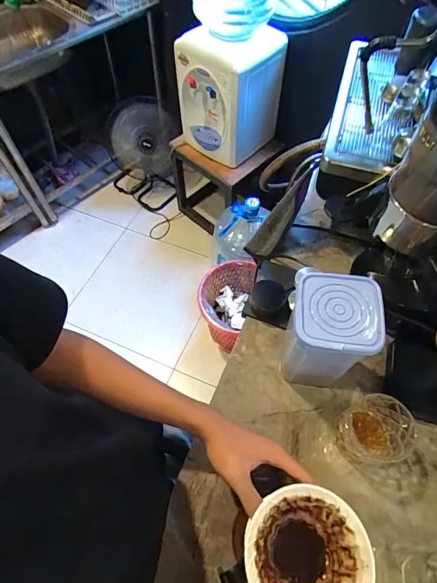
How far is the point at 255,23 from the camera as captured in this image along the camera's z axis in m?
1.131

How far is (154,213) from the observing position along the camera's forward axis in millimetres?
1948

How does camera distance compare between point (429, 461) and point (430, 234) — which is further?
point (429, 461)

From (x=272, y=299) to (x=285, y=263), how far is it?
11.7cm

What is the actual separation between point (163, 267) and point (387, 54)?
1.348 m

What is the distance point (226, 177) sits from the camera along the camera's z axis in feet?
5.129

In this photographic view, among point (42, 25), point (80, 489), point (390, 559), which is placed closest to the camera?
point (80, 489)

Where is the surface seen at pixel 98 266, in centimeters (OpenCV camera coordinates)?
(-64.6, -13.4, 189.4)

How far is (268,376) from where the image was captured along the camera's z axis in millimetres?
585

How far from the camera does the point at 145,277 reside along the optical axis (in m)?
1.841

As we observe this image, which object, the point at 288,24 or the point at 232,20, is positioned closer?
the point at 232,20

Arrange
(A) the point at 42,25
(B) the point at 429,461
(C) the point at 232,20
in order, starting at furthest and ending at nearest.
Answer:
1. (A) the point at 42,25
2. (C) the point at 232,20
3. (B) the point at 429,461

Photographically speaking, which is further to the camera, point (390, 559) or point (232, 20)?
point (232, 20)

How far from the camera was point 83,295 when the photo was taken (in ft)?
5.970

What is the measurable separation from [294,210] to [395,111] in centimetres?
23.1

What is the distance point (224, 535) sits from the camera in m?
0.479

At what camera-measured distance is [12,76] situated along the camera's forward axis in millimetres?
1364

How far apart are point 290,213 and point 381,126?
0.709 feet

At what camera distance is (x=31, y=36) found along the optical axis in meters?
1.506

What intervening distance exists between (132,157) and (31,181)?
0.486 m

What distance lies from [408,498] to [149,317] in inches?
57.04

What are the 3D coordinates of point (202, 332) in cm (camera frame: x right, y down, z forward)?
(-7.4, 19.3, 165.8)

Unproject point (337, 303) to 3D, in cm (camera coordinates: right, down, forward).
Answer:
(15.0, 1.5, 44.2)
